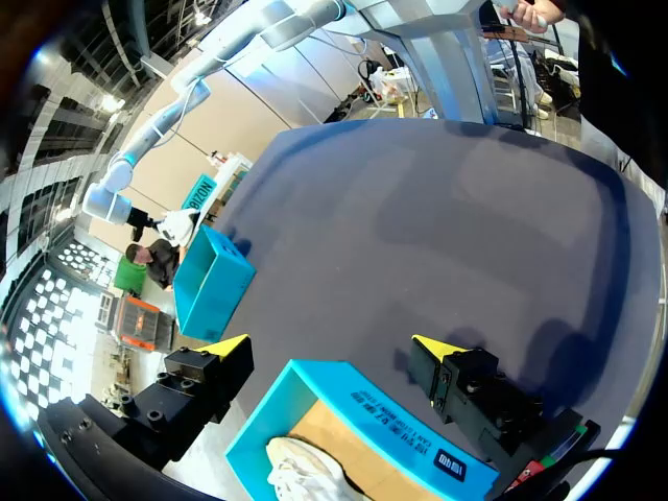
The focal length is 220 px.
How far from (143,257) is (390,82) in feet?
10.04

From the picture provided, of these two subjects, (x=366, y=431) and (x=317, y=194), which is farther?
(x=317, y=194)

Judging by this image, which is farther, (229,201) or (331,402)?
(229,201)

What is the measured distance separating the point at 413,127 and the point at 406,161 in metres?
0.14

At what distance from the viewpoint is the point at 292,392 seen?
29.7cm

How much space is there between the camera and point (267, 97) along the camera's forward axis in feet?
6.01

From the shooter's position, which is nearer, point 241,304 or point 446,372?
point 446,372

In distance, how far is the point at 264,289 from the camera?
596 millimetres

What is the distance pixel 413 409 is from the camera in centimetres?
26.9

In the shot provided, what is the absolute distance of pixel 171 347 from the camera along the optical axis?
9.508 ft

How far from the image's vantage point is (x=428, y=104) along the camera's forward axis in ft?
5.37

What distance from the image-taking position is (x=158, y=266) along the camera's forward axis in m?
1.69

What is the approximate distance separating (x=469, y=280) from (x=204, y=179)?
6.593 feet

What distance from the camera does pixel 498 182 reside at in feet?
1.08

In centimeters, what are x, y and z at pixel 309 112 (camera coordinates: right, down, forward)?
(-25.6, -162.6, 211.3)

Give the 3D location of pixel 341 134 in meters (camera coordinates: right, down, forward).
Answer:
(0.036, -0.444, 0.720)

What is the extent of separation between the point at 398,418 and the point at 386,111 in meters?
2.52

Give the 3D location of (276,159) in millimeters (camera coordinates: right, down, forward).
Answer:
(-269, -464, 967)

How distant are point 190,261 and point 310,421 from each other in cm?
80.2

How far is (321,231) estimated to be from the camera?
557 millimetres

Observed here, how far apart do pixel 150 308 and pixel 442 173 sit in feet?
13.67

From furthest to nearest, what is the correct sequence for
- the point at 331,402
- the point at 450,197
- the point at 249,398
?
the point at 249,398, the point at 450,197, the point at 331,402

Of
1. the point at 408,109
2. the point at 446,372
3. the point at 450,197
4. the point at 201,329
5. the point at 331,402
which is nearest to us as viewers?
the point at 446,372
